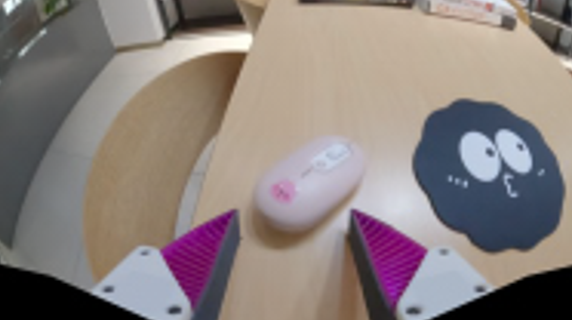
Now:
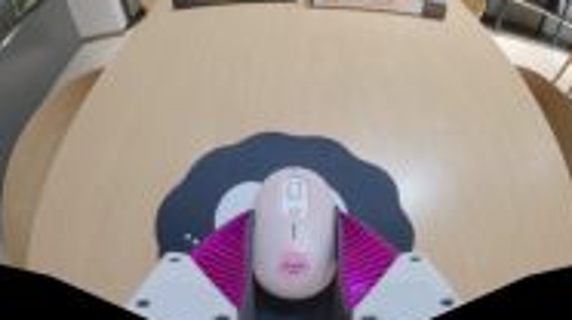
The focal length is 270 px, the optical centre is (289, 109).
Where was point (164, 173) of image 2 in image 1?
[397, 133]
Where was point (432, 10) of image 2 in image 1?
[507, 23]
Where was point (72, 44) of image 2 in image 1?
[104, 53]
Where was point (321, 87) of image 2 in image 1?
[472, 71]
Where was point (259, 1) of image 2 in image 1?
[383, 5]
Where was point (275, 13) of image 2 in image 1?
[403, 16]
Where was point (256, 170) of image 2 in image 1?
[468, 124]
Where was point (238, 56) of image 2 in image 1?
[399, 46]
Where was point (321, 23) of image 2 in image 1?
[442, 26]
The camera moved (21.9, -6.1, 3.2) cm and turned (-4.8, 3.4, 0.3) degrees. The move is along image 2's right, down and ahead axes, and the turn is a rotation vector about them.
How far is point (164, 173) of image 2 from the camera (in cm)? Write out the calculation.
In image 1: (397, 133)
Lens distortion: too large to triangulate
Depth ≈ 23.9 cm
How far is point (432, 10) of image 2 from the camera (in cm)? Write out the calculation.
In image 1: (507, 23)
Lens distortion: too large to triangulate
Depth ≈ 42.7 cm
